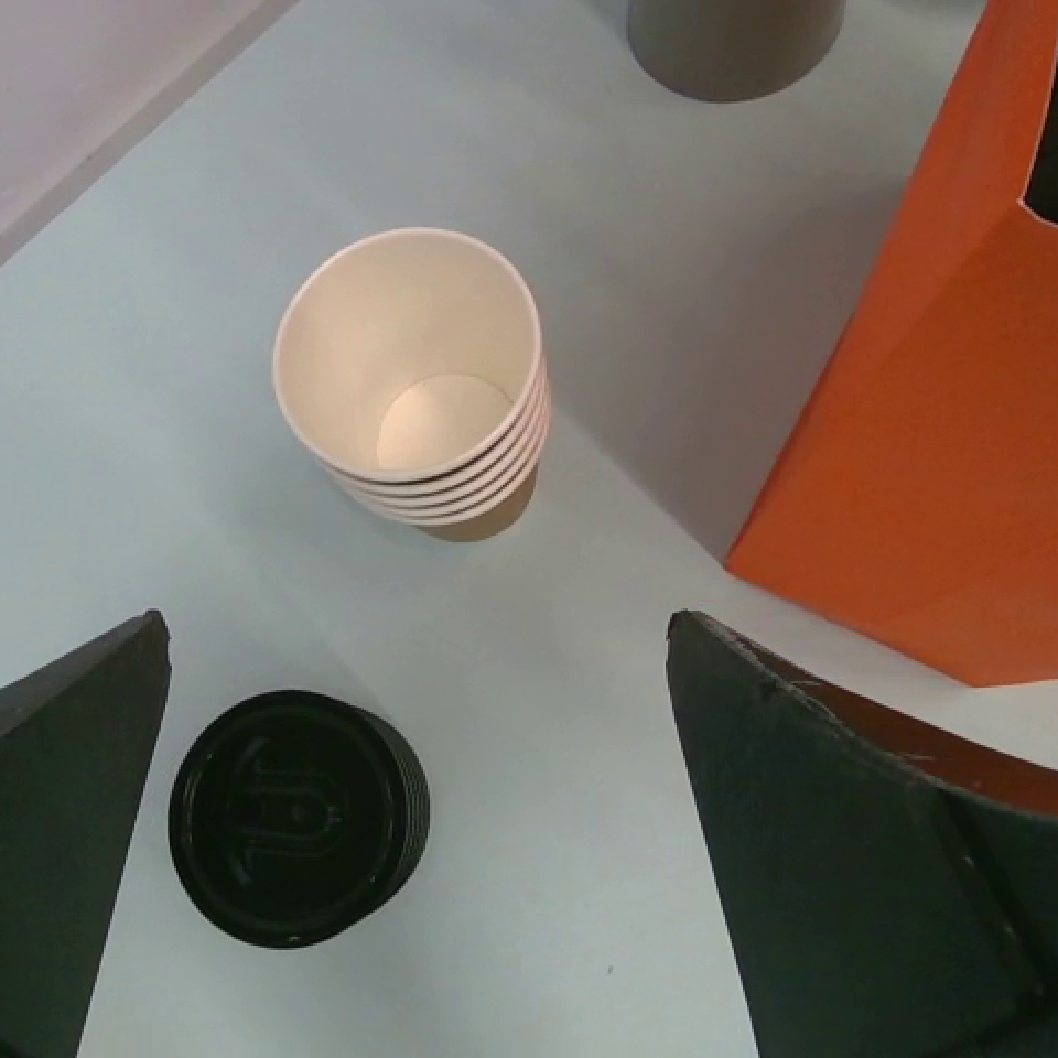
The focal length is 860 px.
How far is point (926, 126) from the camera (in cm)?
40.6
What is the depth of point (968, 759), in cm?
8.4
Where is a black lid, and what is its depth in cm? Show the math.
Pixel: (296, 825)
Opposite edges: (229, 712), (361, 916)
Span in the image = sqrt((361 - 229)^2 + (916 - 712)^2) = 243 px
Physical span ≈ 8.8 cm
Depth = focal length * physical span / span in the image = 860 * 8.8 / 243 = 31.1 cm
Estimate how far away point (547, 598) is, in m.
0.387
